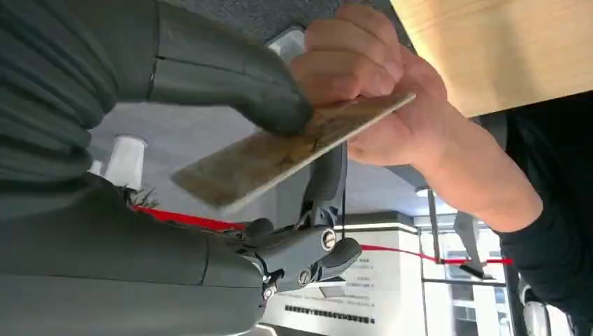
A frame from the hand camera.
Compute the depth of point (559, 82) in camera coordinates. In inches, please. approximately 13.9 in
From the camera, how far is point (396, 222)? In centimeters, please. approximately 477.7 cm
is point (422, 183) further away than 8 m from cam no
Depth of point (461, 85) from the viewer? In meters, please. approximately 0.370 m
